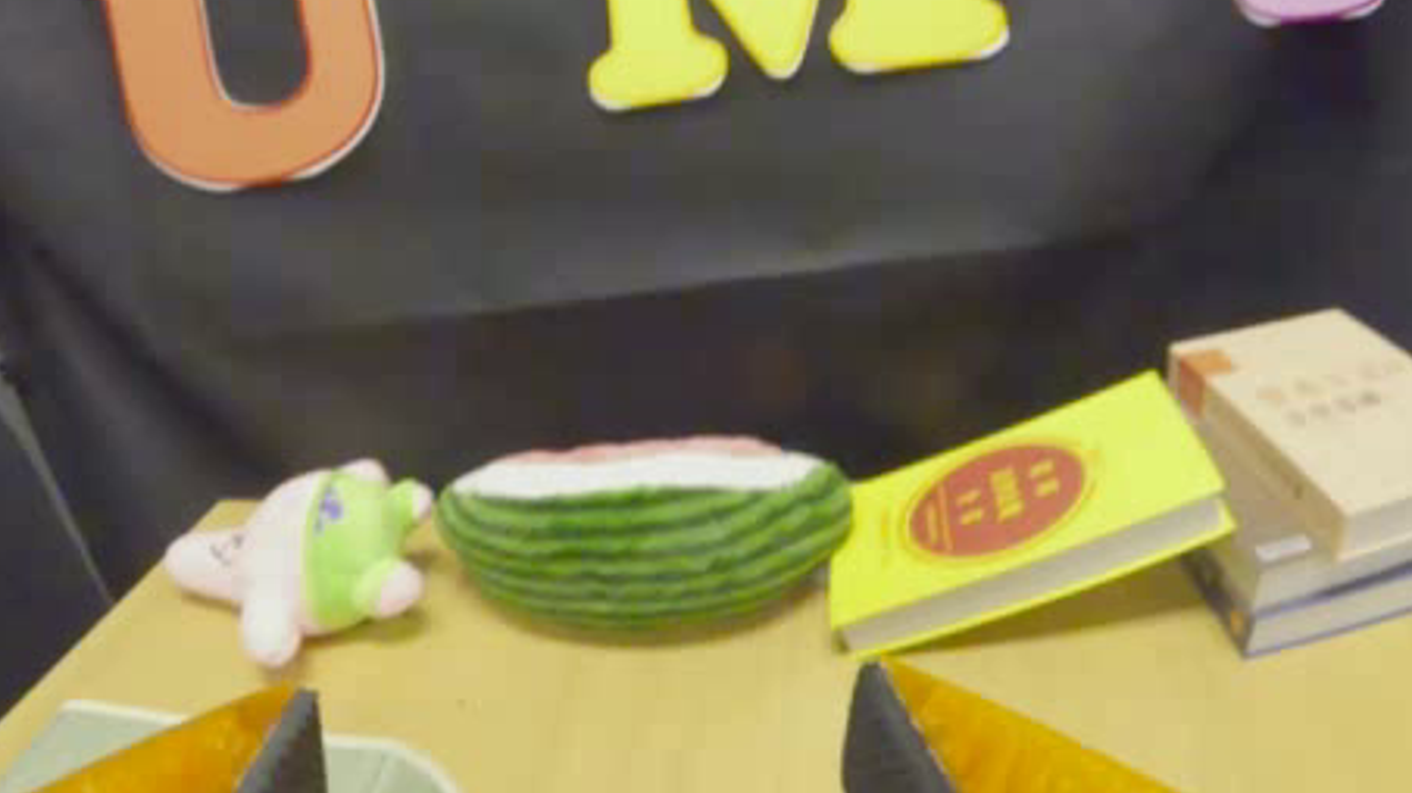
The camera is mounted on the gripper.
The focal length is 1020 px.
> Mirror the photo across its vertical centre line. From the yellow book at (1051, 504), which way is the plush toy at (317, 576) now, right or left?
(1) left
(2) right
2
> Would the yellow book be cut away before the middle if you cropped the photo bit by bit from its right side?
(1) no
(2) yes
2
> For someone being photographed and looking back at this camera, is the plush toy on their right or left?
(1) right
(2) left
1
